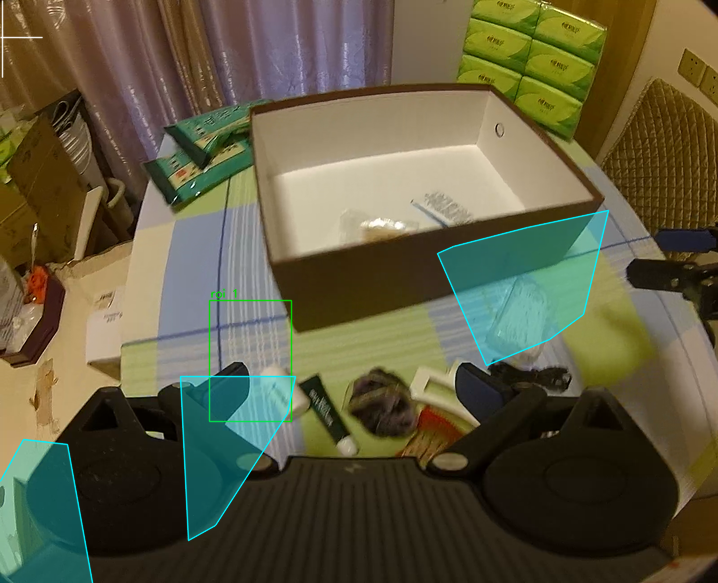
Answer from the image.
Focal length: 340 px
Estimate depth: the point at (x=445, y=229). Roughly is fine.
Roughly 242 mm.

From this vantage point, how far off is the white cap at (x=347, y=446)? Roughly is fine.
About 258 mm.

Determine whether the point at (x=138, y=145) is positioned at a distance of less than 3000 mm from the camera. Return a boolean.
true

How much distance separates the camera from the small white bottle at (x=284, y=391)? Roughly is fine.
Its depth is about 272 mm.

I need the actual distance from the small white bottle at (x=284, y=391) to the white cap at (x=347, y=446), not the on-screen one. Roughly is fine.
About 70 mm.

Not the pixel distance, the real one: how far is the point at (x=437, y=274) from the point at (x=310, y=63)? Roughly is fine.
1336 mm

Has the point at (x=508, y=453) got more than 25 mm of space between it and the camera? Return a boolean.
true

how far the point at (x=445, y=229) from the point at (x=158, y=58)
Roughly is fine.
1386 mm or so.

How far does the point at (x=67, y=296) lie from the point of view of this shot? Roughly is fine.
Maybe 664 mm.

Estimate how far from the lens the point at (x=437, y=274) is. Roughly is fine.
302 mm, roughly.

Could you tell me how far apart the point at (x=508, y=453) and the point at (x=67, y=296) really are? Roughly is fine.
approx 1011 mm

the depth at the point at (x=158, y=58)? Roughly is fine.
That's 925 mm.

